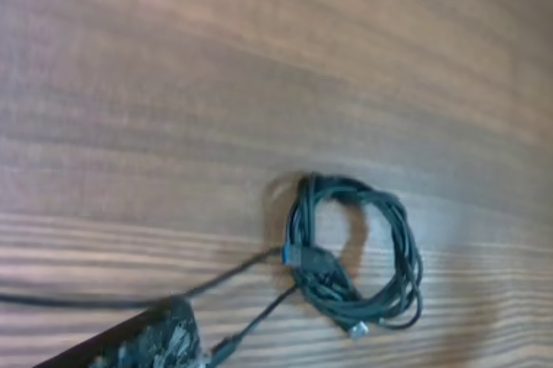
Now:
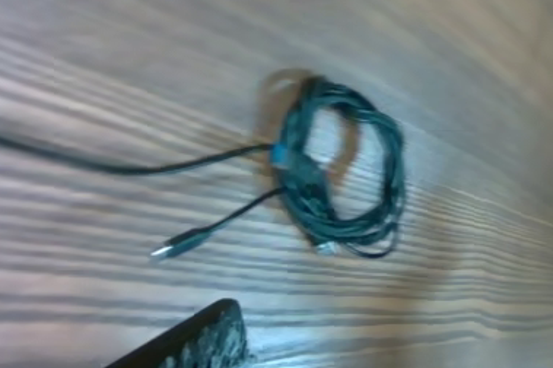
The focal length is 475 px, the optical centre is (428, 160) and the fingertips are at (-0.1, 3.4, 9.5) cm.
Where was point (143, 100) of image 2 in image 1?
[160, 236]
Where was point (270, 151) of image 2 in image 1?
[282, 252]
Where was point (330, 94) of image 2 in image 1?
[325, 187]
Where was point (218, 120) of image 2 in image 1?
[230, 237]
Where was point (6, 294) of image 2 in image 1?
out of view
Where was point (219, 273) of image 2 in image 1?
out of view
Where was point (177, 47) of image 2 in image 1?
[181, 184]
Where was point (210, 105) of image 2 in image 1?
[221, 225]
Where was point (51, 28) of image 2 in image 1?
[72, 196]
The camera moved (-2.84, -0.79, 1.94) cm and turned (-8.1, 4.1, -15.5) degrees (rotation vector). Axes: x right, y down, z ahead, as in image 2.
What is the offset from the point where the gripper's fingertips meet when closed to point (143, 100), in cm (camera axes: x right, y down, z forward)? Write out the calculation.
Same point in image 1: (160, 236)
Lens distortion: small
With the camera's turn undone = (160, 236) rotated by (8.1, -4.1, 15.5) degrees = (112, 89)
Shift in x = 112 − 143 = -31 px
Pixels from centre = 112 − 428 = -316 px
Depth = (focal length × move right − pixels from centre × move ahead) / shift = (475 × (-2.84) − (-316) × 1.94) / (-31) = (-1349 − (-613.04)) / (-31) = -735.96 / (-31) = 23.7 cm
Right of the camera ≈ -14.3 cm
Down from the camera ≈ -3.1 cm
From the fingertips = (right, down, depth) − fingertips = (-14.3, -3.1, 23.7) − (-0.1, 3.4, 9.5) = (-14.2, -6.5, 14.2) cm
Between the fingers? no
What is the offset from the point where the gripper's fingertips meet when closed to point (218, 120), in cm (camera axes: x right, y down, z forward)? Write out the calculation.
Same point in image 1: (230, 237)
Lens distortion: small
With the camera's turn undone = (230, 237) rotated by (8.1, -4.1, 15.5) degrees = (185, 110)
Shift in x = 185 − 218 = -33 px
Pixels from centre = 185 − 428 = -243 px
Depth = (focal length × move right − pixels from centre × move ahead) / shift = (475 × (-2.84) − (-243) × 1.94) / (-33) = (-1349 − (-471.42)) / (-33) = -877.58 / (-33) = 26.6 cm
Right of the camera ≈ -11.9 cm
Down from the camera ≈ -2.3 cm
From the fingertips = (right, down, depth) − fingertips = (-11.9, -2.3, 26.6) − (-0.1, 3.4, 9.5) = (-11.8, -5.7, 17.1) cm
Between the fingers? no
